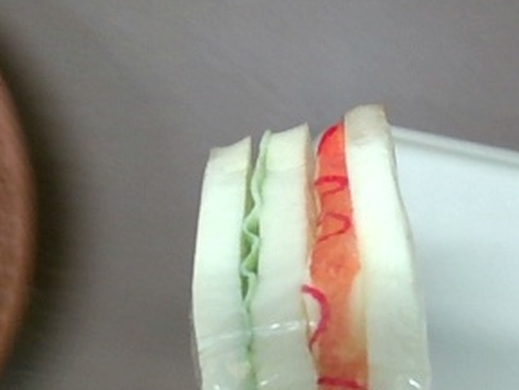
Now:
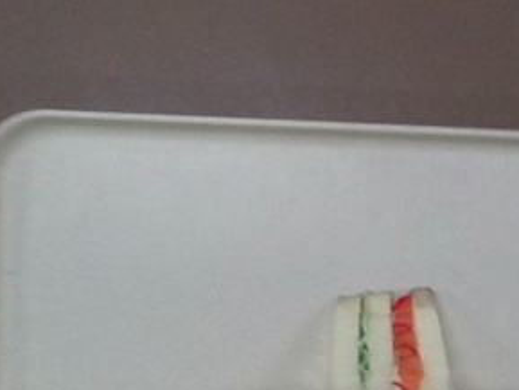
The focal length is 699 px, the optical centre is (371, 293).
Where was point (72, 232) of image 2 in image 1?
hidden
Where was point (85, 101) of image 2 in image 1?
[406, 118]
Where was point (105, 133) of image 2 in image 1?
[420, 152]
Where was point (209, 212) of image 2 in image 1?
[499, 239]
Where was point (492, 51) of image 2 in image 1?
out of view
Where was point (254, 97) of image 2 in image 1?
out of view
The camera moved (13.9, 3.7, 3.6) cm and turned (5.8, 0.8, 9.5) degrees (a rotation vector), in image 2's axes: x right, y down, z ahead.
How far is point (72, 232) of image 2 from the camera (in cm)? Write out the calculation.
In image 1: hidden, so can't triangulate
Estimated depth ~ 33.4 cm
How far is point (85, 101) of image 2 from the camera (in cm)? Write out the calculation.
In image 1: (406, 118)
Lens distortion: small
Without the rotation = (406, 118) rotated by (-5.8, -0.8, -9.5) degrees = (373, 189)
Disparity in x = 373 - 85 = 288 px
Pixels from centre = 373 - 371 = 2 px
Depth = (focal length * move right - pixels from centre * move ahead) / disparity = (699 * 13.9 - 2 * 3.6) / 288 = (9716.1 - 7.2) / 288 = 9708.9 / 288 = 33.7 cm
